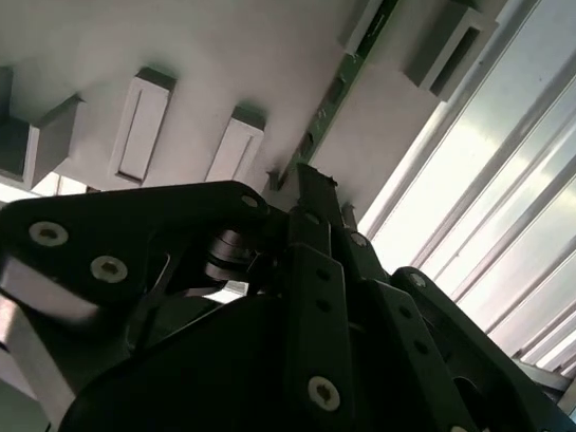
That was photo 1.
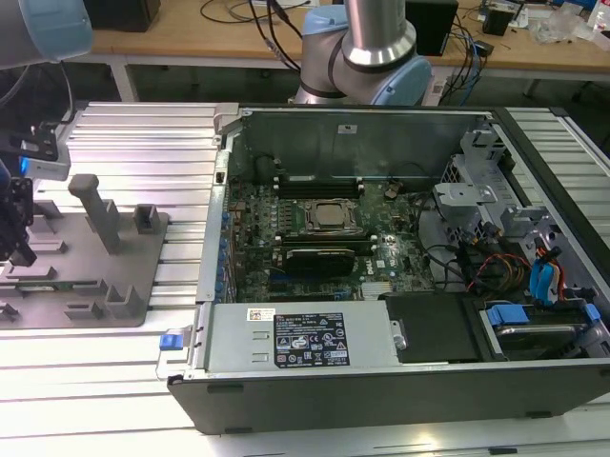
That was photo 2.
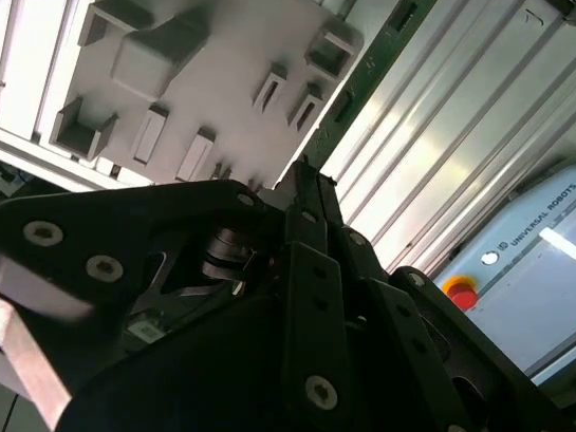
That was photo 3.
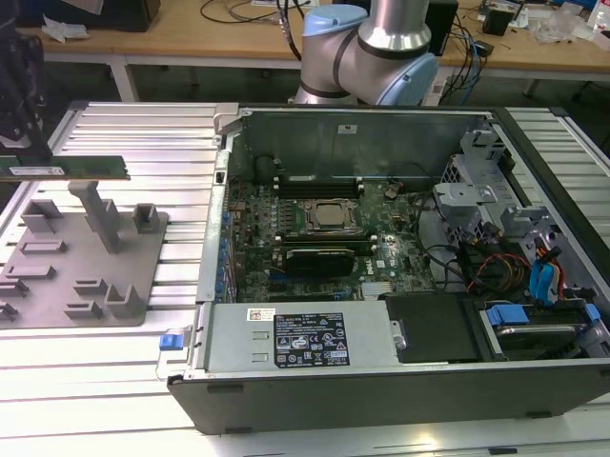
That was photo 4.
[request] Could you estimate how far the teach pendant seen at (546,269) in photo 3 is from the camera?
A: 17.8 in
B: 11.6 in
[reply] A: 17.8 in
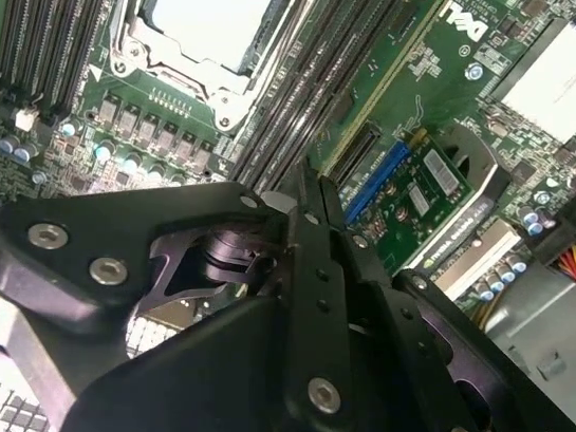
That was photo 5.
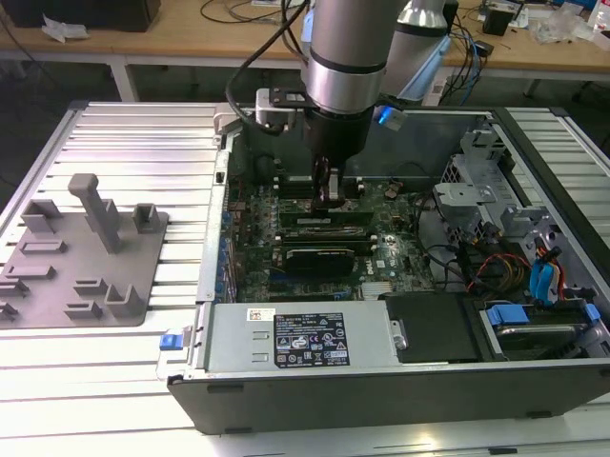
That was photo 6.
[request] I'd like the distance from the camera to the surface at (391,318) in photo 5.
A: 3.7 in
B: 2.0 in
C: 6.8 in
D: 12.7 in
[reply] A: 3.7 in
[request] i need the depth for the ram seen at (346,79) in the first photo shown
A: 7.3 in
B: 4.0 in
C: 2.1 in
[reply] A: 7.3 in
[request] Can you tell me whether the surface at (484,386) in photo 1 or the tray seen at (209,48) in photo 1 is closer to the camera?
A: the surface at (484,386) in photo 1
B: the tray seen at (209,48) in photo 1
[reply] A: the surface at (484,386) in photo 1
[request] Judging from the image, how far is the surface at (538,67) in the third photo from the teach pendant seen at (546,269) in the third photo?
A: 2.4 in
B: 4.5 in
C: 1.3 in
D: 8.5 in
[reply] D: 8.5 in
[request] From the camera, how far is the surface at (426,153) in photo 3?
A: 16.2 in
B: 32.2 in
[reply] A: 16.2 in
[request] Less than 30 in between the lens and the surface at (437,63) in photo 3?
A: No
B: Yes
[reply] B: Yes
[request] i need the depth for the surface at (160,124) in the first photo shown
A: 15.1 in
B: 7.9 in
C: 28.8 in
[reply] B: 7.9 in
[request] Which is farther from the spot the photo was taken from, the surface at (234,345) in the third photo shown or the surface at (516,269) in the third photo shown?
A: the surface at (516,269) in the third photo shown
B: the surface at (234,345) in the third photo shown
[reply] A: the surface at (516,269) in the third photo shown
